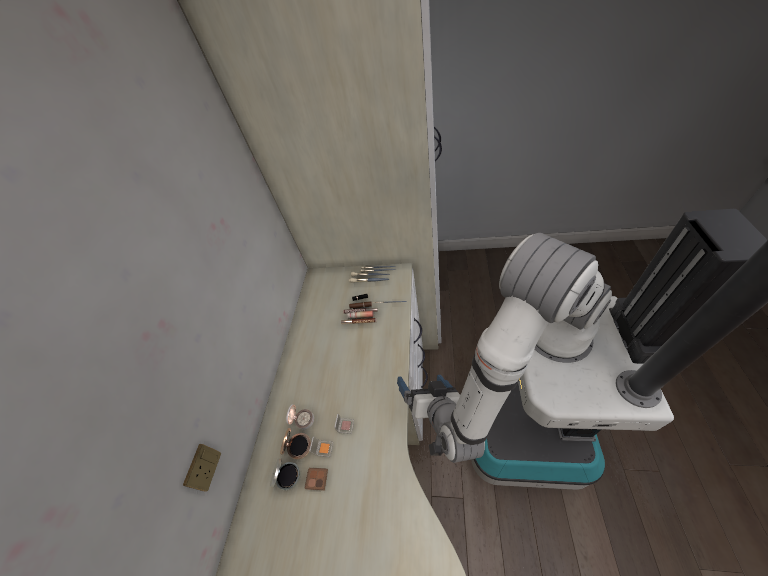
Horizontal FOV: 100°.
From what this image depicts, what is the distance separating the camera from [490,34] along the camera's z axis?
144.0 centimetres

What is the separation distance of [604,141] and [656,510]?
1.76 metres

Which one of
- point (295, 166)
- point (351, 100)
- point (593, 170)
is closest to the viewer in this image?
point (351, 100)

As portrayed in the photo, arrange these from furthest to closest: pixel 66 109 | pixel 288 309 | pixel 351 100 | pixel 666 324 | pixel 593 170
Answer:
pixel 593 170, pixel 288 309, pixel 351 100, pixel 666 324, pixel 66 109

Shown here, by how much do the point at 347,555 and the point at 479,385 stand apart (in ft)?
2.06

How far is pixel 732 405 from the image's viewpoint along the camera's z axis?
152.9cm

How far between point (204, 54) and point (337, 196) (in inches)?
20.23

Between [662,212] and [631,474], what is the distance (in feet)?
5.29

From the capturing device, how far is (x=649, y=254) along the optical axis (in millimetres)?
2149

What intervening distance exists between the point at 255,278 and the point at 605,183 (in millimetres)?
2055

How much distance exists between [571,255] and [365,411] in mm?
802

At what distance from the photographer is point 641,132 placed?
1.71m

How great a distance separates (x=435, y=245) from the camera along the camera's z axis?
1300mm

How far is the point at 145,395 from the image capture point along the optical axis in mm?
636

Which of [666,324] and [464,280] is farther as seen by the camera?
[464,280]

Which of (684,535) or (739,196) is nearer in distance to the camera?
(684,535)

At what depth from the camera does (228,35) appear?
80.4cm

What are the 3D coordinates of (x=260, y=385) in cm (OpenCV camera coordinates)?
(-39.6, 31.2, 104.1)

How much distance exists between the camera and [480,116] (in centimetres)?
170.9

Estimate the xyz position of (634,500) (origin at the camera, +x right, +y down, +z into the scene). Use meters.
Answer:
(1.053, 0.893, 1.365)

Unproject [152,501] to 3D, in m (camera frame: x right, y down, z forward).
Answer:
(-0.458, 0.422, 0.642)

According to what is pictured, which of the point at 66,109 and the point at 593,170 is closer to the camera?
the point at 66,109

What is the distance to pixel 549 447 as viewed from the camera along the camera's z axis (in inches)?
51.11
